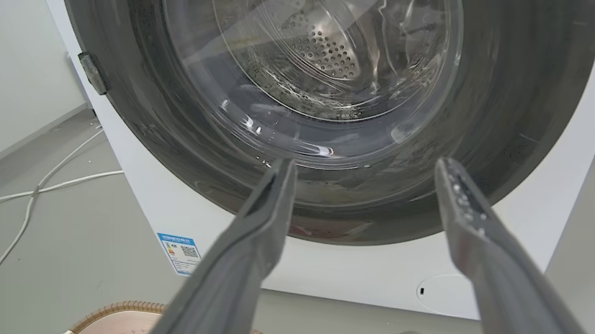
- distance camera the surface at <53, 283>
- 81.3 cm
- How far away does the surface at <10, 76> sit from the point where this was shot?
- 113.3 cm
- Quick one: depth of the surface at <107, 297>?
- 75.8 cm
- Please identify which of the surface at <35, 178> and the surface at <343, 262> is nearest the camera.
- the surface at <343, 262>
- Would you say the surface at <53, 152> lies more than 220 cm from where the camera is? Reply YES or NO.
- NO
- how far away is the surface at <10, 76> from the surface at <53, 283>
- 67.9 cm
